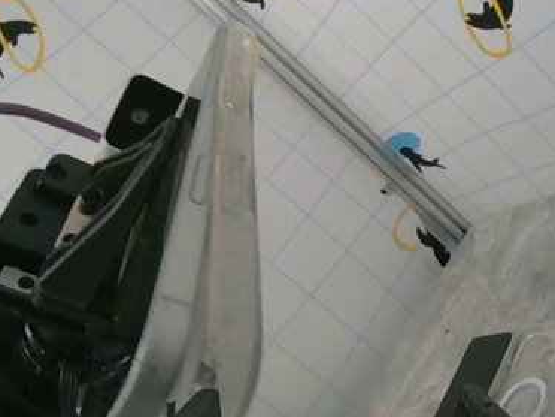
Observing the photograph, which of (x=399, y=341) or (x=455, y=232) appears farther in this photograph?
(x=455, y=232)

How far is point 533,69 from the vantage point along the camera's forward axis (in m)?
0.62

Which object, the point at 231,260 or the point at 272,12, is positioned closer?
the point at 231,260

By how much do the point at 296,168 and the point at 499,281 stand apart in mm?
346

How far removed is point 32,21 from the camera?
81.6 cm

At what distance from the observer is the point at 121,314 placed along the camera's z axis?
0.761ft

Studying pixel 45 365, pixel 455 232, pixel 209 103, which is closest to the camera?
pixel 209 103

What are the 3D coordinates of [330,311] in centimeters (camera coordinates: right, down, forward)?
(7.9, 15.2, 86.1)

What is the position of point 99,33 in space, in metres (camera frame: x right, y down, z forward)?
(-0.249, -0.246, 0.841)

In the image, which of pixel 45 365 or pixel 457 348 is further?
pixel 457 348

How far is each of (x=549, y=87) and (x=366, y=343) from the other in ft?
1.47

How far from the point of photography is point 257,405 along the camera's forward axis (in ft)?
2.64

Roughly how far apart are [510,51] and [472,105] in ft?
0.36

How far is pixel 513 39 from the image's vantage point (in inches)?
23.92

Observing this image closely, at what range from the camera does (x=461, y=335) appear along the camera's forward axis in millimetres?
666

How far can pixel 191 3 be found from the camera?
0.89 meters

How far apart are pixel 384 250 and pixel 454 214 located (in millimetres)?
132

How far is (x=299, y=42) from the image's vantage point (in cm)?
85.7

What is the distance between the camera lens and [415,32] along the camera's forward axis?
27.26 inches

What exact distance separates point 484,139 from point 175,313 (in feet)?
2.37

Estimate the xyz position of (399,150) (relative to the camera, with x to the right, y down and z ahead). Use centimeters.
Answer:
(19.1, -9.1, 90.2)

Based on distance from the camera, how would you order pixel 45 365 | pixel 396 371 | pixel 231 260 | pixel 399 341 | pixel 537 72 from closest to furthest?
pixel 231 260
pixel 45 365
pixel 537 72
pixel 396 371
pixel 399 341
